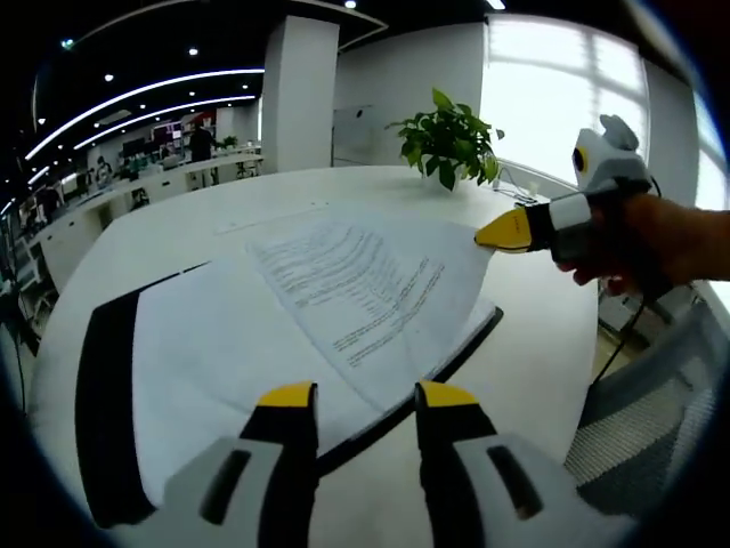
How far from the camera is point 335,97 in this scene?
3195 mm

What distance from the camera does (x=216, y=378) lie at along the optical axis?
5.96 inches

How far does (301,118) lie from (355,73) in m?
1.493

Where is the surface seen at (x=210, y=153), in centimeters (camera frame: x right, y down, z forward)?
(-278.3, -213.1, 318.3)

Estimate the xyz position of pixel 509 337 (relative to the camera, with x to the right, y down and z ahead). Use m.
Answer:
(0.153, 0.068, 0.220)

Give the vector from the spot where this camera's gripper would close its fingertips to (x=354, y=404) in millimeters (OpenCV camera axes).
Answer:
(-13, 31, 32)

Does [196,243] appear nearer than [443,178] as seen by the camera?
Yes

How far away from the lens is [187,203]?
1.952 feet

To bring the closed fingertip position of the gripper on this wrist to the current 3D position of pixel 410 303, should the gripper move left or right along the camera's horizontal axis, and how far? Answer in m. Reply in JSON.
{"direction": "right", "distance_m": 0.040}

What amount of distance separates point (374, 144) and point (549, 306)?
10.734 ft

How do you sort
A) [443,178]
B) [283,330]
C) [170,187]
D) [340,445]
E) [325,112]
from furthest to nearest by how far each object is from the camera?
1. [325,112]
2. [170,187]
3. [443,178]
4. [283,330]
5. [340,445]

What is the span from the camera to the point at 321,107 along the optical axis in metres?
2.375

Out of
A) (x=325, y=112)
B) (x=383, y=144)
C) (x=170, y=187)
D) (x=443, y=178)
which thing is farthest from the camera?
(x=383, y=144)

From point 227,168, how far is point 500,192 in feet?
15.572

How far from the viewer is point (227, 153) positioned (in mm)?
3713

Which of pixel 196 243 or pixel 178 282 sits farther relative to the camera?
pixel 196 243

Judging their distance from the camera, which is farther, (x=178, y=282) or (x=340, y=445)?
(x=178, y=282)

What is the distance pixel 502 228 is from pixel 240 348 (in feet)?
0.770

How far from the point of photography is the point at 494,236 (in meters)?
0.165

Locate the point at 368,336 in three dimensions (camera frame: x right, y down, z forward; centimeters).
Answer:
(0.1, 5.4, 20.2)

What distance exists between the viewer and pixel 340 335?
202 millimetres

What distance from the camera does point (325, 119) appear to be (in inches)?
98.60

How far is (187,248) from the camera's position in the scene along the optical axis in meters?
0.339

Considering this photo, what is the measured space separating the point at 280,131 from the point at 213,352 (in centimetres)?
277.0

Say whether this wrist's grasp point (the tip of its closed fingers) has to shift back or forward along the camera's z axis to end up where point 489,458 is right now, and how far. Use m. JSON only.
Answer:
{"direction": "back", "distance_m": 0.067}

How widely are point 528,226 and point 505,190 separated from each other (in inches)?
49.80

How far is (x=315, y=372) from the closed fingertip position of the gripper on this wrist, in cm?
7.0
